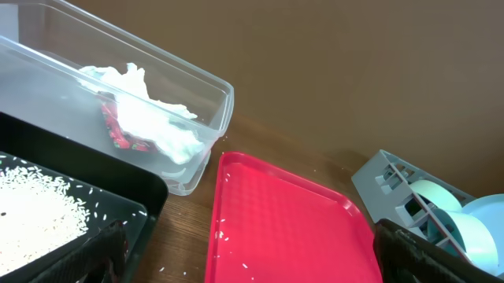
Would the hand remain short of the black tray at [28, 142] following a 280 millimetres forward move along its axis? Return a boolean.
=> false
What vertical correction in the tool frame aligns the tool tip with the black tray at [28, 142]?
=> 40 millimetres down
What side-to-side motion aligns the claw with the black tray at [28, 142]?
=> 225 millimetres to the left
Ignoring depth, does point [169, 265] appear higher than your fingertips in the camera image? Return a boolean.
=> false
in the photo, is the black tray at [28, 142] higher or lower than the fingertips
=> higher
